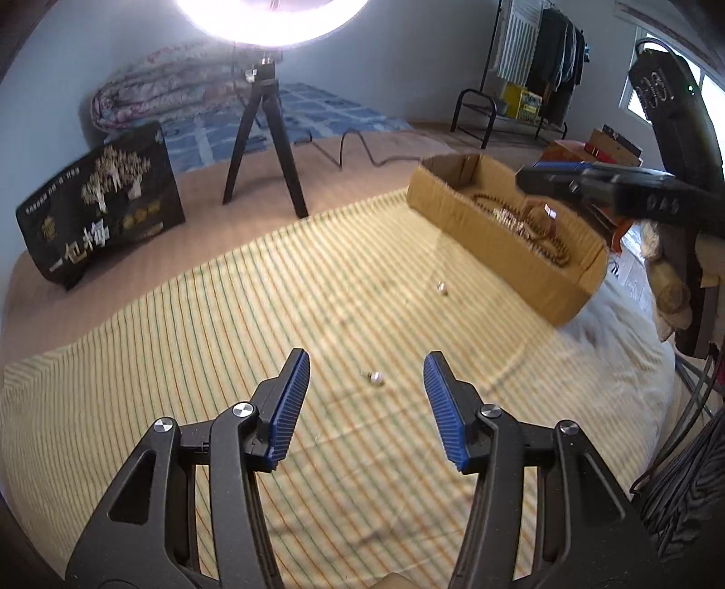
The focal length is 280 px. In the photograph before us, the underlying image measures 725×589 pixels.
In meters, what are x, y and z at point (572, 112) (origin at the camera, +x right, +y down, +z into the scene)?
(2.165, -1.803, 1.836)

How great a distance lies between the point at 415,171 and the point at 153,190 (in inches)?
12.83

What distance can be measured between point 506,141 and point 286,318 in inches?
95.80

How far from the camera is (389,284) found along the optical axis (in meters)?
0.269

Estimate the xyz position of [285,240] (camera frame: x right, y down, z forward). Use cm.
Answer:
(-8.6, -5.1, 29.5)

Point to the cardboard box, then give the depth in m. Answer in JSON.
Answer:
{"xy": [476, 236], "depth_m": 0.288}

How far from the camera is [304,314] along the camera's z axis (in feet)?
0.778

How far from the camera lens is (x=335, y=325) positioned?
0.765 ft

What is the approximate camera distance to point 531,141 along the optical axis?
217.3cm

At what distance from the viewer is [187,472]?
0.179 ft

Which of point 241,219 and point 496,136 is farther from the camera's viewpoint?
point 496,136

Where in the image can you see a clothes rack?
(535, 68)

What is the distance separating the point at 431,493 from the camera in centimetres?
14.9

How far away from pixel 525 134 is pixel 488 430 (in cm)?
323.4

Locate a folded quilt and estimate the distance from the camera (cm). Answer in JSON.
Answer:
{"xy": [172, 91], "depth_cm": 61.7}

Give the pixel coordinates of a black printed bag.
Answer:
(100, 204)

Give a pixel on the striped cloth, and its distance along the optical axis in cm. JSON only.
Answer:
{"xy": [227, 363], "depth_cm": 19.8}

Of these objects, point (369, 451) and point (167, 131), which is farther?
point (167, 131)

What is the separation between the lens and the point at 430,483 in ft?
0.505

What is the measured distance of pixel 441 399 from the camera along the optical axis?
3.30 inches

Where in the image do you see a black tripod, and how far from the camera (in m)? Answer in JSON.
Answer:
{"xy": [282, 143], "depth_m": 0.287}

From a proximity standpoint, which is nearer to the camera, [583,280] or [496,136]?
[583,280]

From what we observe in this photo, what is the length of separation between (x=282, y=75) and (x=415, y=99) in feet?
3.221
